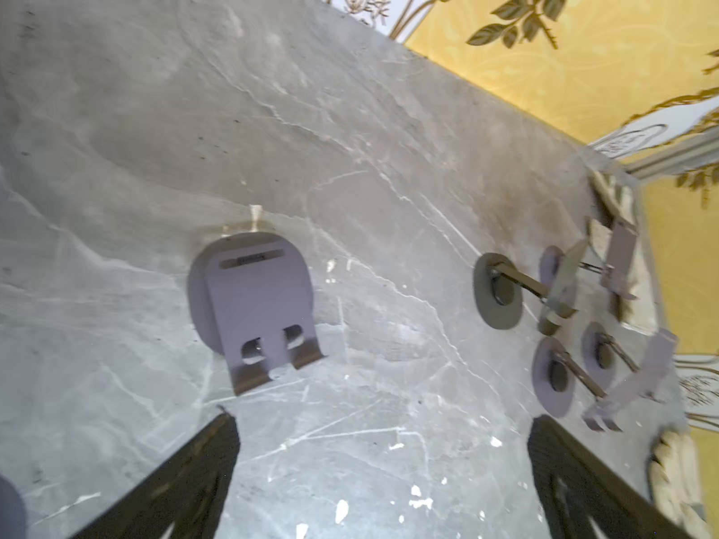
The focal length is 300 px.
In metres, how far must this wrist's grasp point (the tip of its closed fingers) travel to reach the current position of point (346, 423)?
0.153

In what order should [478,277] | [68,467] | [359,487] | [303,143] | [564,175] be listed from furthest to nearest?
[564,175], [478,277], [303,143], [359,487], [68,467]

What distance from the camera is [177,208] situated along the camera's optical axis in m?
0.209

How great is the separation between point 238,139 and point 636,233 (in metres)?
0.446

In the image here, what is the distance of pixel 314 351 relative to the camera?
21.4cm

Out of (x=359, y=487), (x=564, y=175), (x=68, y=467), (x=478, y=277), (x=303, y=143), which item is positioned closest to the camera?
(x=68, y=467)

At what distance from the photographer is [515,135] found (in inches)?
16.13

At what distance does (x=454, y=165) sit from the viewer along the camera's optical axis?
0.341 m

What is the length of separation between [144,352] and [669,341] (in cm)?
54.0

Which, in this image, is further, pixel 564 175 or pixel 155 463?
pixel 564 175

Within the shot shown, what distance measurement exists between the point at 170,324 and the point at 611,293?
0.579 meters

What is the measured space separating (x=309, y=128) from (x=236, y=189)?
0.084 meters

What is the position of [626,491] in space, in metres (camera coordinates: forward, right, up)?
(0.061, 0.056, -0.044)

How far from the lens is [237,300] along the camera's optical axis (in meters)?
0.196

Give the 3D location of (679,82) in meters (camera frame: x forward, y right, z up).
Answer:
(0.408, 0.474, 0.259)

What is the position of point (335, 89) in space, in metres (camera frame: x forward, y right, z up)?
(0.283, -0.022, 0.160)

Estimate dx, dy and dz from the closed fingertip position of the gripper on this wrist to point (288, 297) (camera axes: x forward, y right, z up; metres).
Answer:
(0.117, -0.055, 0.030)

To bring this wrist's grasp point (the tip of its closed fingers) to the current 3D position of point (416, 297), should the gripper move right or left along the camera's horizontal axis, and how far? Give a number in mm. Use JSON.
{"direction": "right", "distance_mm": 48}

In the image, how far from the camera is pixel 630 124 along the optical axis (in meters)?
0.494

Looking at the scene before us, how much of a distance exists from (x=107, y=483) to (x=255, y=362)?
89 mm

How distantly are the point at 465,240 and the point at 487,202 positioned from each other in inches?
2.65

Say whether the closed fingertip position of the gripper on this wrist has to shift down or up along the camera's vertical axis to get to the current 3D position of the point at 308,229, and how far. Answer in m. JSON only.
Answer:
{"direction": "up", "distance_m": 0.079}

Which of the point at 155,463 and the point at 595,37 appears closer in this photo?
the point at 155,463

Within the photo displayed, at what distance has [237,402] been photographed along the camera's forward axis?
0.673ft

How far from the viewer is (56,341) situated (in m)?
0.173

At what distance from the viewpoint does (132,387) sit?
18.2cm
